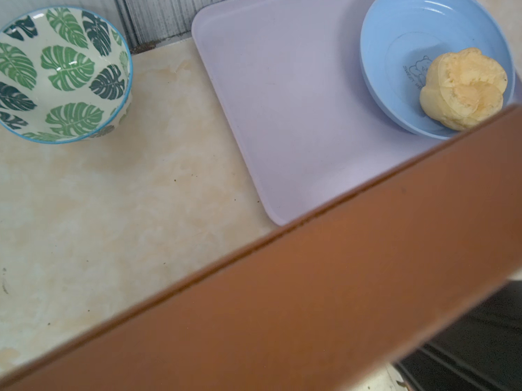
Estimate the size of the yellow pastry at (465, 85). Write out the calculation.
True span ≈ 9.3 cm
Edge pixels: (451, 128), (478, 48)
Span in the image = √((478 − 451)² + (128 − 48)²) = 84 px
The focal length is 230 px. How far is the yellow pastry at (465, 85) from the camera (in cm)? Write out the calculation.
Distance from the camera = focal length × true span ÷ span in the image = 230 × 9.3 ÷ 84 = 25.5 cm
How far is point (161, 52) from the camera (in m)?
0.272
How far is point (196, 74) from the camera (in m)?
0.272
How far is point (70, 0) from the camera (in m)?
0.211
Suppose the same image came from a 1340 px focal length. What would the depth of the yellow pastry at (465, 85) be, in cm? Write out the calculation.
Distance from the camera = focal length × true span ÷ span in the image = 1340 × 9.3 ÷ 84 = 148.4 cm
